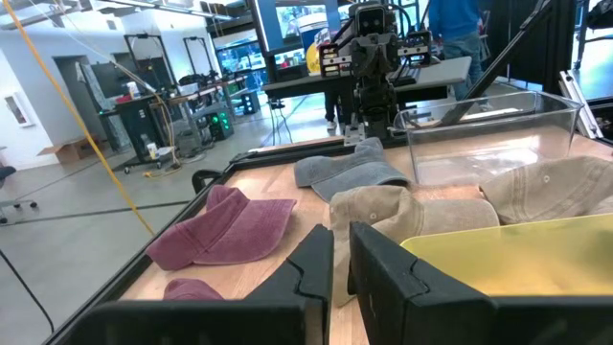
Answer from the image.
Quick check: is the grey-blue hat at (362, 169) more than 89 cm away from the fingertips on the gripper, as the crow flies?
no
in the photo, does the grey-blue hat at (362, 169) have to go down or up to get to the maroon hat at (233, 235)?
down
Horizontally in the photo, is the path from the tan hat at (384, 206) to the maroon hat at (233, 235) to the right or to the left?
left
